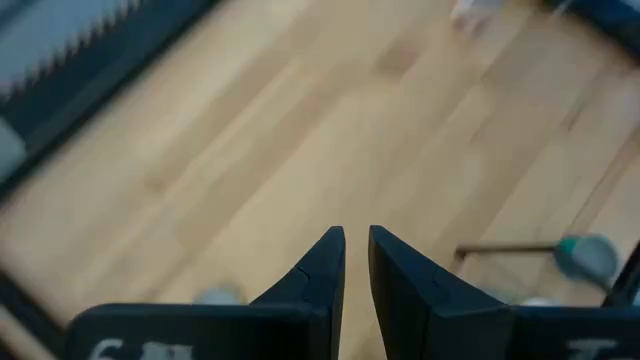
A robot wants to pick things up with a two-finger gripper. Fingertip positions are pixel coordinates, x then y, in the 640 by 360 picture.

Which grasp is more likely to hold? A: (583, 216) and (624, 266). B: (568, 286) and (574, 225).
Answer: B

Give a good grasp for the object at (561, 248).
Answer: [[576, 229], [583, 288]]

